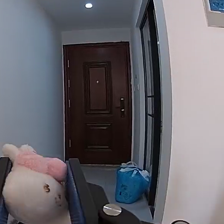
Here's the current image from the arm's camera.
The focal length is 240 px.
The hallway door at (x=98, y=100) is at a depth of 165.4 in.
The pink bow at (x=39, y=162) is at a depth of 3.9 in.
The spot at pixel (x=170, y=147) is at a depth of 60.2 in.
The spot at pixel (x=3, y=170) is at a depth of 3.7 in.
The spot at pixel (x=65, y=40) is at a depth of 163.3 in.
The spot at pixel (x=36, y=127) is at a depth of 103.7 in.
